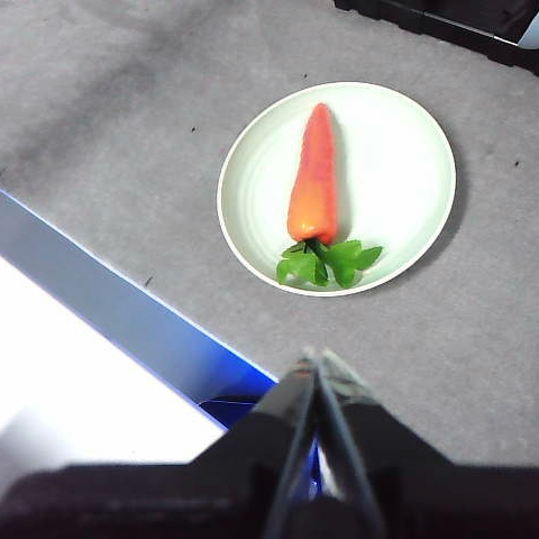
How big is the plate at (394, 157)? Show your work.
Real size: about 19.5 cm
Opposite edges: (228, 243), (444, 135)
Size in the image = sqrt((444 - 228)^2 + (243 - 135)^2) = 241 px
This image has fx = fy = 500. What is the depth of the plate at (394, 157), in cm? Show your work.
Depth = focal length * real size / size in the image = 500 * 19.5 / 241 = 40.5 cm
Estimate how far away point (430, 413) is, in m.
0.36
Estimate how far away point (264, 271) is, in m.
0.40
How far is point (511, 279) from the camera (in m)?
0.39
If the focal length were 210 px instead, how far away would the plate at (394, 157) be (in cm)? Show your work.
Depth = focal length * real size / size in the image = 210 * 19.5 / 241 = 17.0 cm
